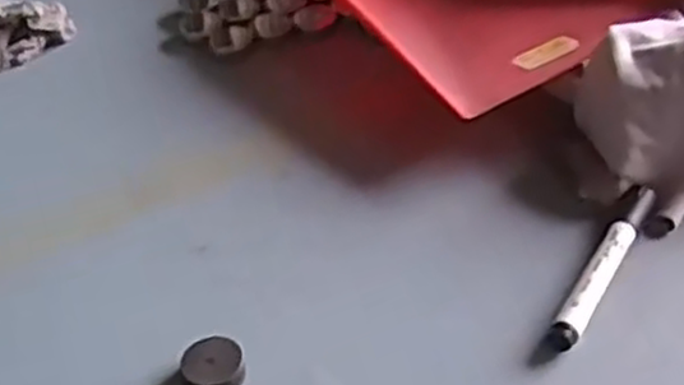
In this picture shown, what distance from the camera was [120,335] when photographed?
548 millimetres

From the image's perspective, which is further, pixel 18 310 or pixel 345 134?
pixel 345 134

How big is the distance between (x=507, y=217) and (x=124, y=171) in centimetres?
26.3

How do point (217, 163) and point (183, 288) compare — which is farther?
point (217, 163)

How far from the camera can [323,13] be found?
780 millimetres

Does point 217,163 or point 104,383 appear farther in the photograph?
point 217,163

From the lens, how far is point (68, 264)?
0.591m

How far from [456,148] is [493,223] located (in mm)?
79

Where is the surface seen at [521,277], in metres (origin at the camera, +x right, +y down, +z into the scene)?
(0.107, 0.051, 0.561)

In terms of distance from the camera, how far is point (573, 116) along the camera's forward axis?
25.50 inches

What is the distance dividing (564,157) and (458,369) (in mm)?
187

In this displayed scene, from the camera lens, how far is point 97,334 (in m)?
0.550

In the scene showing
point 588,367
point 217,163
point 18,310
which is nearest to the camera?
point 588,367

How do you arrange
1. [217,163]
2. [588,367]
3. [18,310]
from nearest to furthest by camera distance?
[588,367], [18,310], [217,163]

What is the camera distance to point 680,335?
509mm

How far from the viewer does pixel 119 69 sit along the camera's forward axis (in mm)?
748

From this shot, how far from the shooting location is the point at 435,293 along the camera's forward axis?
56.1 cm

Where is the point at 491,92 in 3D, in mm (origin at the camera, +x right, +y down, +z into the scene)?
(101, -68, 636)

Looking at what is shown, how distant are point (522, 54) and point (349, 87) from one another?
132 mm

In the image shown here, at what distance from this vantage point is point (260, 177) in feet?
2.134

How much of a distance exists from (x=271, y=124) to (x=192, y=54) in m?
0.114

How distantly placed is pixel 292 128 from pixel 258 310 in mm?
176

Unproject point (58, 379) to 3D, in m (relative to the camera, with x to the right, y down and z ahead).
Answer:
(-0.154, 0.101, 0.522)
